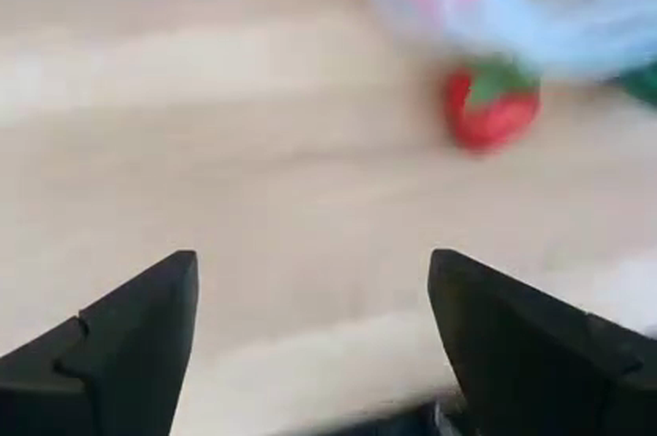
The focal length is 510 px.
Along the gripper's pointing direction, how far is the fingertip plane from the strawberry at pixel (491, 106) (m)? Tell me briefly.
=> Estimated 0.075 m.
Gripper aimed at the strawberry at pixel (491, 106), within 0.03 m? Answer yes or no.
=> no
